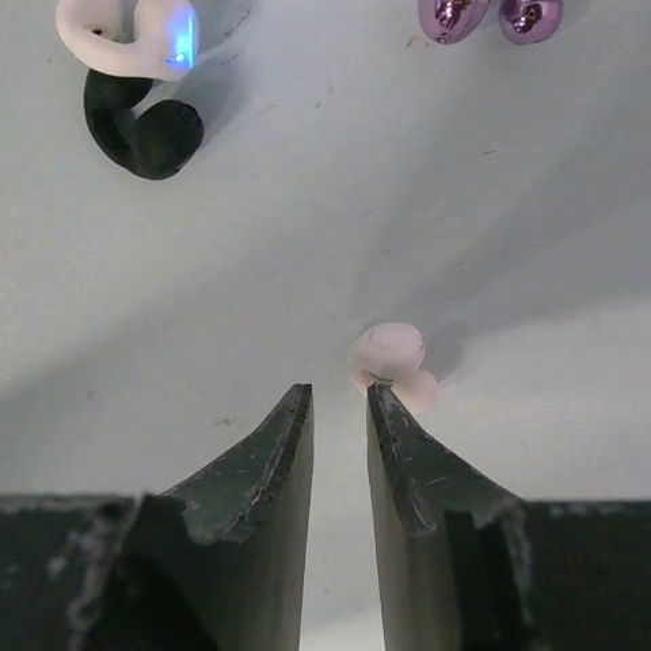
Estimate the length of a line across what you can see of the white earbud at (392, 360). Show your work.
True span ≈ 2.6 cm
Edges: (354, 344), (437, 380)
Apparent span = √((437 - 354)² + (380 - 344)²) = 90 px
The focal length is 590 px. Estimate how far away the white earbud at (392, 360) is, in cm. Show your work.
Depth = focal length × true span / apparent span = 590 × 2.6 / 90 = 17.0 cm
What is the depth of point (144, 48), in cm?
11.0
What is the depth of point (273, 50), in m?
0.126
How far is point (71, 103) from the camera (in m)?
0.130
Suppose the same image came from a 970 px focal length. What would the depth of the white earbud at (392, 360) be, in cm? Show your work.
Depth = focal length × true span / apparent span = 970 × 2.6 / 90 = 28.0 cm
